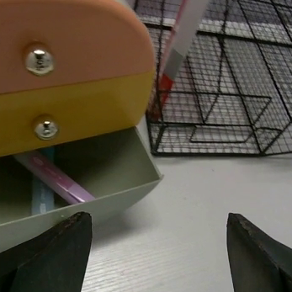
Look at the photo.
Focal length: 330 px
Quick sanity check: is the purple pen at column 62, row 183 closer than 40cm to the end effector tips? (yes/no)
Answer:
Yes
